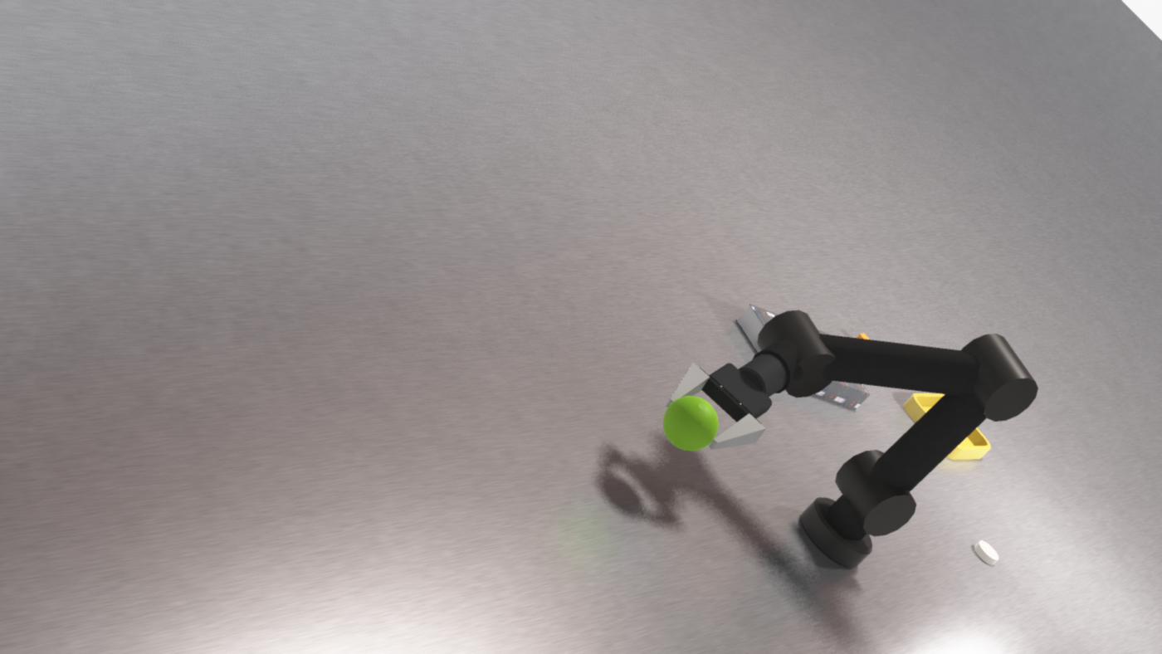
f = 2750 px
Which one's further back, the spot at pixel (969, 370) or the spot at pixel (866, 394)?

The spot at pixel (866, 394).

Depth estimate for the cap @ (986, 553), please.

4.07 meters.

what's the real distance the cap @ (986, 553) to the spot at pixel (784, 395)

0.38 meters.

